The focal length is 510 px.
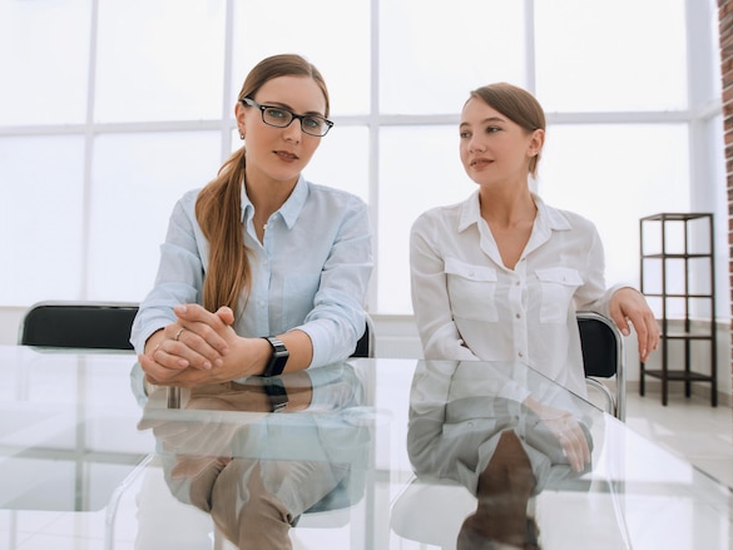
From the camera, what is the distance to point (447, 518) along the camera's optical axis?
1.12ft

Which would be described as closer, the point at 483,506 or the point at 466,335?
the point at 483,506

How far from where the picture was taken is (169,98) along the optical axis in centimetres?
497

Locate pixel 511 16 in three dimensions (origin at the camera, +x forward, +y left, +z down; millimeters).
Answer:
(4628, -1313, -2333)

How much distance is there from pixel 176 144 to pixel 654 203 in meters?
4.46

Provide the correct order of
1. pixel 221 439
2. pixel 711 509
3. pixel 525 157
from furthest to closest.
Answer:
pixel 525 157
pixel 221 439
pixel 711 509

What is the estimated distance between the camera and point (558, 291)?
1530 millimetres

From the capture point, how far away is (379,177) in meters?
4.70

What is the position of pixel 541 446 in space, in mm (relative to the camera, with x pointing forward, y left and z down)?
(477, -163, 160)

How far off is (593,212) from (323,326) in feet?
13.4

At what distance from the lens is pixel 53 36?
201 inches

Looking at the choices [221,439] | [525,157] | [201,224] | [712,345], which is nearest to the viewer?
[221,439]

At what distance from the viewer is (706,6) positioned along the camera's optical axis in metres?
4.36

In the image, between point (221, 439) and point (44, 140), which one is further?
point (44, 140)

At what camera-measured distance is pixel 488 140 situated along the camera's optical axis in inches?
60.8

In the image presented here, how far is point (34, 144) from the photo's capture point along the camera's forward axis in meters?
5.13

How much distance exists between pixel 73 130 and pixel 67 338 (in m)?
4.19

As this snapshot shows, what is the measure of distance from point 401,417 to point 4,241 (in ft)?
19.1

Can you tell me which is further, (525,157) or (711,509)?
(525,157)

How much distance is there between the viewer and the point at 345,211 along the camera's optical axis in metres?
1.42

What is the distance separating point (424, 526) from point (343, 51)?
16.3 ft

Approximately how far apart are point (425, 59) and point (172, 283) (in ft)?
13.4

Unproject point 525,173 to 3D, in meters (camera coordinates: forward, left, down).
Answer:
(1.68, -0.52, -0.33)
